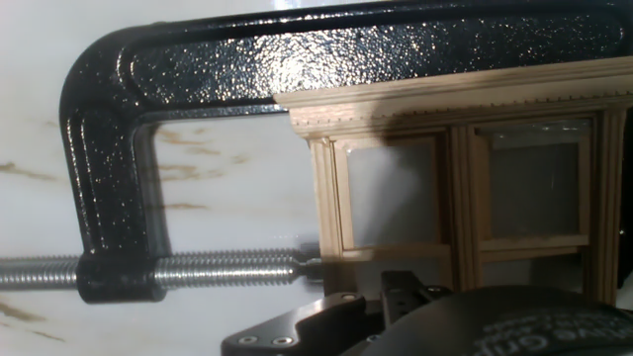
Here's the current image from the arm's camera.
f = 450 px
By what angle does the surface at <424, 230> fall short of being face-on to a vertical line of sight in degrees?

4°

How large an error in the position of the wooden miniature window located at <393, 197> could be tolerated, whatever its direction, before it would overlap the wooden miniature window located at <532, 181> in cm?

1 cm

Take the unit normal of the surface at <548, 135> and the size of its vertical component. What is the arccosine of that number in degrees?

9°

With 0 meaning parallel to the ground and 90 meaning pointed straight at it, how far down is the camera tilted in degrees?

76°

